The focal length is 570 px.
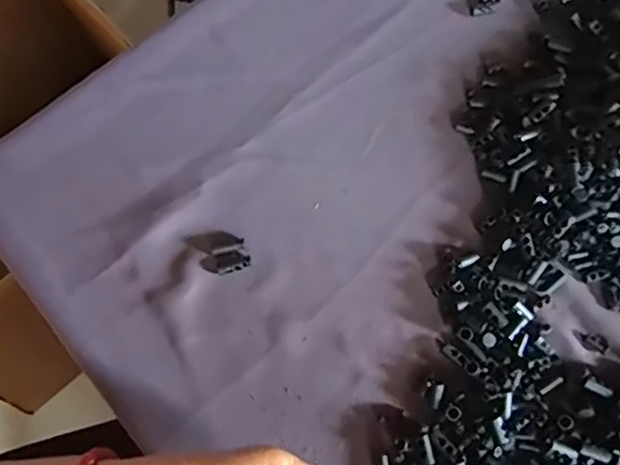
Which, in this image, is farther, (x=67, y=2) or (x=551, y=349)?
(x=67, y=2)

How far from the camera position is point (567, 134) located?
0.392 m

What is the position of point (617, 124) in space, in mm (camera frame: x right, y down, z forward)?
(205, -72, 378)

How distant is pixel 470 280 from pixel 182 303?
198mm

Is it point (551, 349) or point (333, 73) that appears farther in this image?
point (333, 73)

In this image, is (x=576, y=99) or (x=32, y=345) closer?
(x=576, y=99)

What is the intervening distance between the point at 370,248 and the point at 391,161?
69 millimetres

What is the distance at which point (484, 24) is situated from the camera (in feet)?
1.455

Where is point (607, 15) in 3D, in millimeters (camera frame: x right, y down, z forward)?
(223, -163, 424)

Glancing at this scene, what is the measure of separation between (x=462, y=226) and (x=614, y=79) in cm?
14.6

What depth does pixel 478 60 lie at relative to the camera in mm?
435

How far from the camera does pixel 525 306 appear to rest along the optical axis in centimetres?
38.3

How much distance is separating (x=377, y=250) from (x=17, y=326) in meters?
0.483

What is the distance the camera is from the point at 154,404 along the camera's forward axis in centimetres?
38.5

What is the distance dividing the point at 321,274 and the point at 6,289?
42.6 cm

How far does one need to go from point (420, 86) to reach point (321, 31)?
0.293 ft

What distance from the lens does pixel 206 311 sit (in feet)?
1.282

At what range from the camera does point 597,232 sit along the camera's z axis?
38.0cm

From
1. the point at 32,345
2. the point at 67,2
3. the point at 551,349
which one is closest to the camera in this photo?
the point at 551,349

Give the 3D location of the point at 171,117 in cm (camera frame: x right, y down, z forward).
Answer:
(-10.4, -8.6, 42.5)

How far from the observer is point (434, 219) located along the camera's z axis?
406 mm

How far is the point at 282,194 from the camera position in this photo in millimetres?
414

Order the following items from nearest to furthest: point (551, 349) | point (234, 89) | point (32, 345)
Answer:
point (551, 349) < point (234, 89) < point (32, 345)
